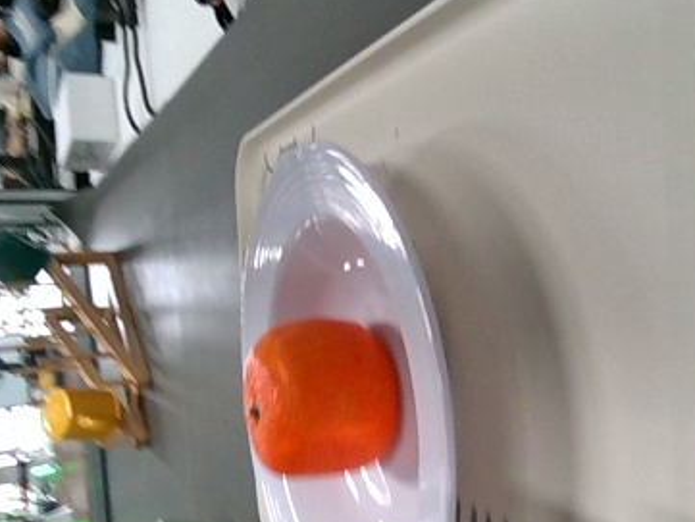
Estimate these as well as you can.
Tell me the width of the orange near (320, 403) in the real world. In mm, please.
Answer: Looks like 61 mm.
